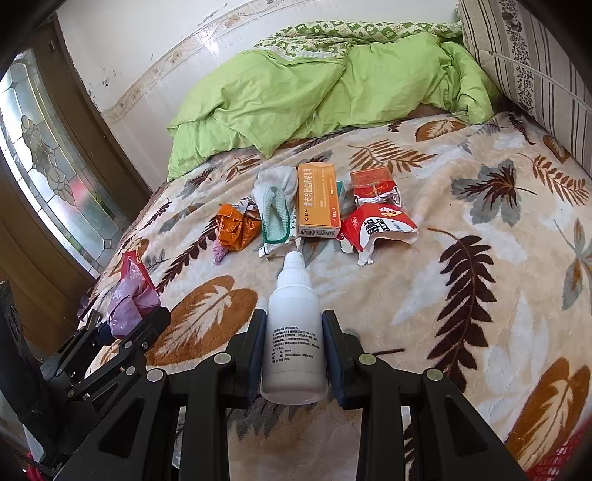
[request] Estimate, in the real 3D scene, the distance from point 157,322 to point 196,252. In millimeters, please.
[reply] Straight-line distance, point 157,322 to point 196,252: 209 mm.
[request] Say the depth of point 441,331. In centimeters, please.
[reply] The camera sees point 441,331 at a depth of 13.7 cm.
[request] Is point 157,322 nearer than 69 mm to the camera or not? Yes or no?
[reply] no
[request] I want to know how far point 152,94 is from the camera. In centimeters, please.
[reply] In camera coordinates, point 152,94 has a depth of 73.1 cm.
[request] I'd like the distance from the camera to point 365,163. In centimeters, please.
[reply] From the lens, point 365,163 is about 35.1 cm away.
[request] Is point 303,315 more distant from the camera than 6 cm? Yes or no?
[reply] yes
